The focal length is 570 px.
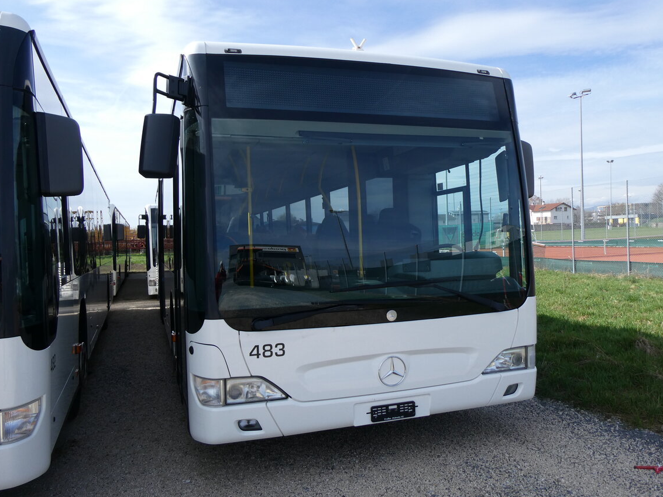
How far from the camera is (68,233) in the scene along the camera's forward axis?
4.99m

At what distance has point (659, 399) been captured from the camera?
502 centimetres

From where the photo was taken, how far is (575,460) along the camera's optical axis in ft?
13.1

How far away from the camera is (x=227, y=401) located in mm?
3453

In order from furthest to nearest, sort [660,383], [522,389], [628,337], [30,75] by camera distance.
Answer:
[628,337] > [660,383] > [522,389] > [30,75]

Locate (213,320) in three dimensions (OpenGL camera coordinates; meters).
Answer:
(-0.70, -0.43, -3.40)

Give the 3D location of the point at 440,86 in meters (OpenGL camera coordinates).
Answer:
(0.78, 1.16, -4.07)

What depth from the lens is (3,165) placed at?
118 inches

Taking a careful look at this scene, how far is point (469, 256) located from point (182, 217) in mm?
2003

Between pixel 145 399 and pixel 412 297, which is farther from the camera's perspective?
pixel 145 399

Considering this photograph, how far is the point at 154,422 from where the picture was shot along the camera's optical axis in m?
5.11

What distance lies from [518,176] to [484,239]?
54cm

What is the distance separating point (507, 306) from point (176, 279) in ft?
9.05

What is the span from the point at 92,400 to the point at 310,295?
3.55 meters

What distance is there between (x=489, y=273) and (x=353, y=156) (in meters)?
1.26

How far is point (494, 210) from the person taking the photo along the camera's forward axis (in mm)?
4127

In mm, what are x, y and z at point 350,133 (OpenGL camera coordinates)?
(128, 763, -3784)

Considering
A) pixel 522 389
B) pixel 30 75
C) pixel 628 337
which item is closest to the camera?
pixel 30 75

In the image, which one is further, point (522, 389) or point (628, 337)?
point (628, 337)

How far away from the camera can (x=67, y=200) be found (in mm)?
5178

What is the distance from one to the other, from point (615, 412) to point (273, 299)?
3.35 metres

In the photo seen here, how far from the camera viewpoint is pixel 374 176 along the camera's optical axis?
12.4 ft
